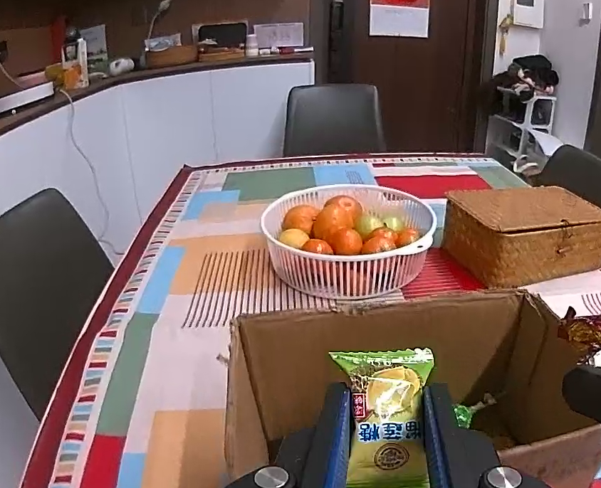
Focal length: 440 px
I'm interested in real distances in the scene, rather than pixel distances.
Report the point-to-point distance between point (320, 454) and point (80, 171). 1.611m
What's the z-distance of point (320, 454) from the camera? 0.088m
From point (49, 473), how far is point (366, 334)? 0.346m
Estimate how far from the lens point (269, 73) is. 1.835m
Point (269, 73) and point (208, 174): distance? 0.917m
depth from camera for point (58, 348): 0.737m
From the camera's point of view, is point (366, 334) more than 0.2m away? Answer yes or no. yes
